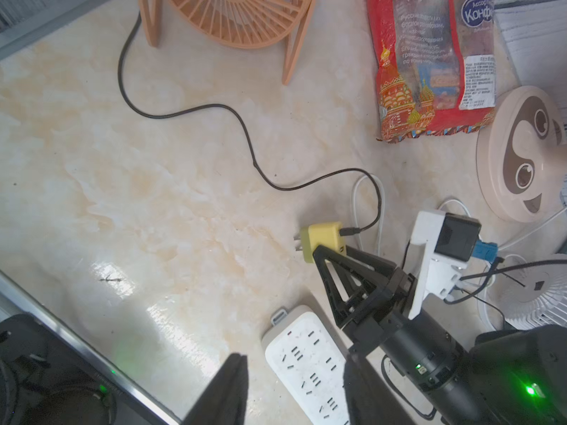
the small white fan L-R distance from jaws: Right by 36.8 cm
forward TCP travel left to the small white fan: 18.0 cm
